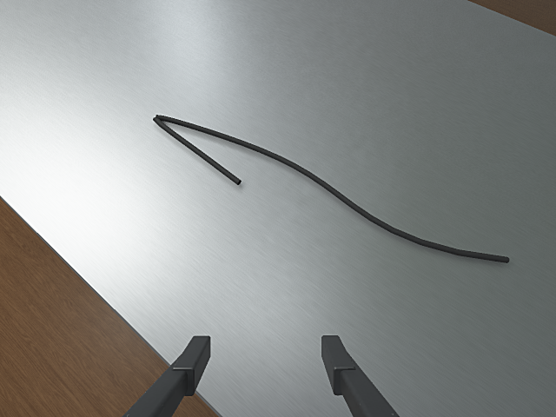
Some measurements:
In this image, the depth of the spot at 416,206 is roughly 35.3 cm.
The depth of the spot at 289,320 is 27.3 cm.
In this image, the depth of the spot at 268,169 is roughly 36.0 cm.
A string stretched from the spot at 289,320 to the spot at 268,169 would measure 17.6 cm.
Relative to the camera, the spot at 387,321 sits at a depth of 28.1 cm.
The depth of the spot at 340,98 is 44.2 cm.
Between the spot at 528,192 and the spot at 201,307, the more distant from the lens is the spot at 528,192.
